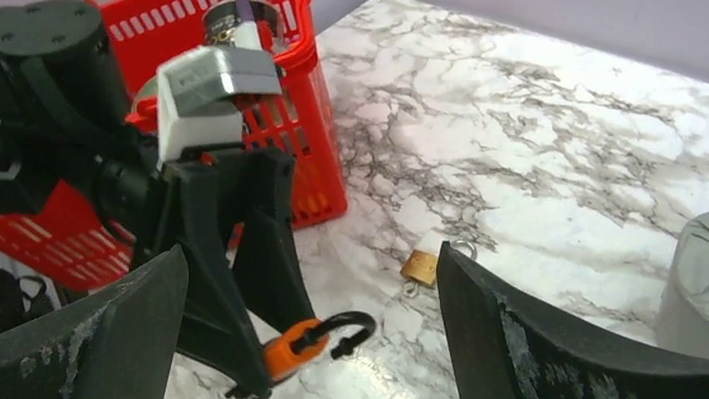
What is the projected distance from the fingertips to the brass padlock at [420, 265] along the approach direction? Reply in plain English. 19.3 cm more.
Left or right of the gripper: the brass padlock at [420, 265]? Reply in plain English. Should be right.
